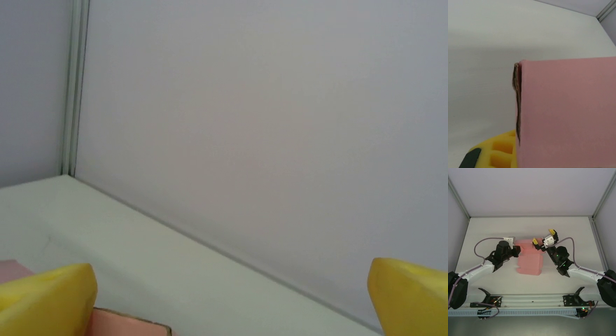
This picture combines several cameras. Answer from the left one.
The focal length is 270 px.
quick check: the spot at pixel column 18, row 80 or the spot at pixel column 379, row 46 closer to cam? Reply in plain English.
The spot at pixel column 379, row 46, by the look of it.
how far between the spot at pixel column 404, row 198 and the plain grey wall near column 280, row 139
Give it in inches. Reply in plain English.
Roughly 8.8 inches.
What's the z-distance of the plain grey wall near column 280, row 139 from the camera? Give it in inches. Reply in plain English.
Looks like 20.0 inches.
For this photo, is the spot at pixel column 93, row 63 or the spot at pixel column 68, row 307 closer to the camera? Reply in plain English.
I'd say the spot at pixel column 68, row 307.
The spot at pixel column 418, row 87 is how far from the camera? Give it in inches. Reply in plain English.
About 16.1 inches.
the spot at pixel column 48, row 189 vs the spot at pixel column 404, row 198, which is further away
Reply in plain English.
The spot at pixel column 48, row 189, it's more distant.
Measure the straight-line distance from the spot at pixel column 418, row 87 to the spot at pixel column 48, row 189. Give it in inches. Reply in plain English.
About 30.4 inches, straight-line.
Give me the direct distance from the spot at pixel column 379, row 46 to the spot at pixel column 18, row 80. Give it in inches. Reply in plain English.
The distance is about 28.0 inches.
